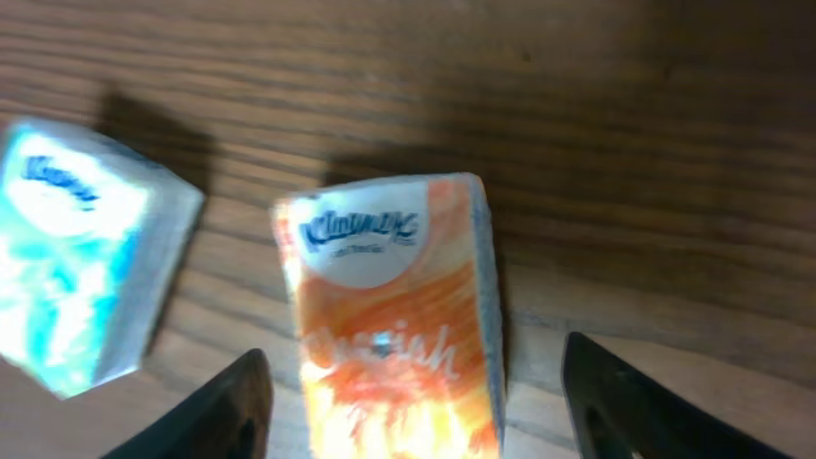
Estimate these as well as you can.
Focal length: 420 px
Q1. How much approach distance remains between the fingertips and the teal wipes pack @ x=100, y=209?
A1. 36 millimetres

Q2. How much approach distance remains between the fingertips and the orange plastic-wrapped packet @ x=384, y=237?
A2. 17 millimetres

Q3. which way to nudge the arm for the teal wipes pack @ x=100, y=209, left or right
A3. Left

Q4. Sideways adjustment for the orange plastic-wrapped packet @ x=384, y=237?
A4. 5 millimetres to the left

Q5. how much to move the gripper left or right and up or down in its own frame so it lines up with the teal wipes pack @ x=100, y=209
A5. 87 millimetres to the left; 27 millimetres up

